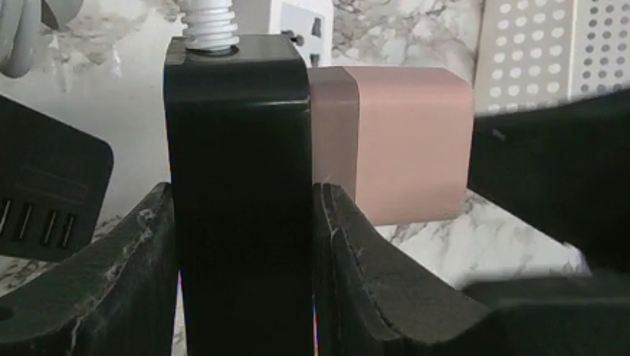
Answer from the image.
camera-to-point <420, 71> distance (metres) ... 0.170
closest between point <194, 78> and point <624, 69> ... point <194, 78>
estimated depth of point <325, 71> (metres) ... 0.167
point <499, 272> depth (metres) ... 0.579
